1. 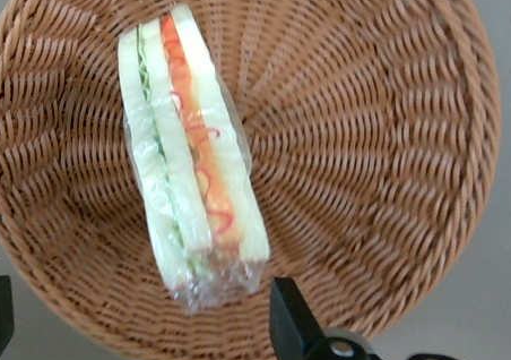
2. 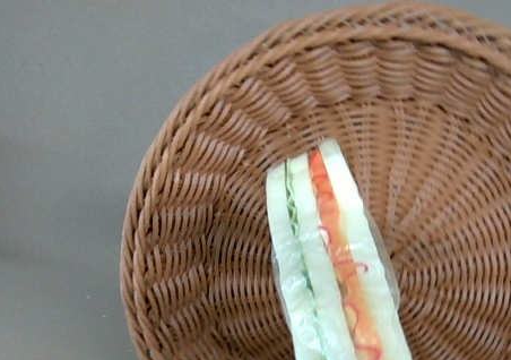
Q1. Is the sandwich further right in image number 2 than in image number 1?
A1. Yes.

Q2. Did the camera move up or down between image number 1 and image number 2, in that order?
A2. Up.

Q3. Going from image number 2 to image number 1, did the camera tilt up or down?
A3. Down.

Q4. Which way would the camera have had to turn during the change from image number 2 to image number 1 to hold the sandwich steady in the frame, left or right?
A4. Left.

